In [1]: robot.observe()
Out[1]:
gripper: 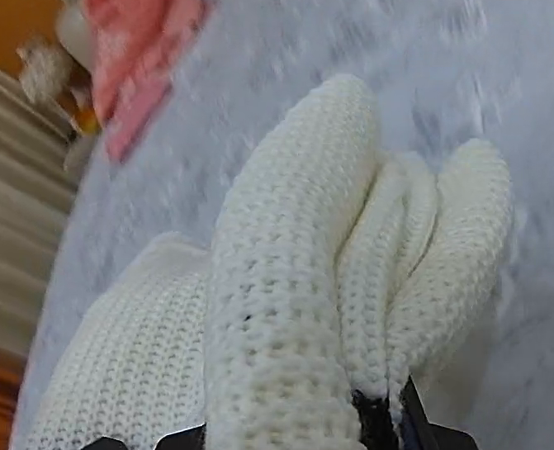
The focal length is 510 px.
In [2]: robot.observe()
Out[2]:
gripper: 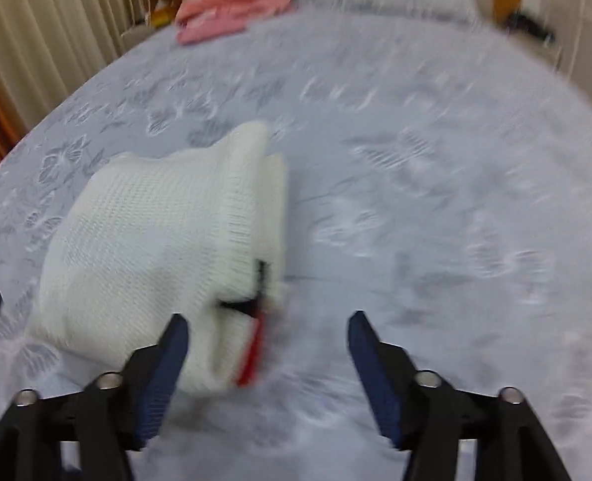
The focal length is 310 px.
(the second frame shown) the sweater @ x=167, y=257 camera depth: 9.2 inches
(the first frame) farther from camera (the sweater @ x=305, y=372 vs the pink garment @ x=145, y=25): The pink garment
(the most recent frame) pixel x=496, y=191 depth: 13.6 inches
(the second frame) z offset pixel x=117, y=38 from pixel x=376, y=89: 37.5 inches
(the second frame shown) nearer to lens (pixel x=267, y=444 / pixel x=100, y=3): Pixel x=267, y=444
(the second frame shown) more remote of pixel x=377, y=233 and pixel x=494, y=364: Pixel x=377, y=233
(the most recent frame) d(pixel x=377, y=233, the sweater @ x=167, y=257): 8.1 inches
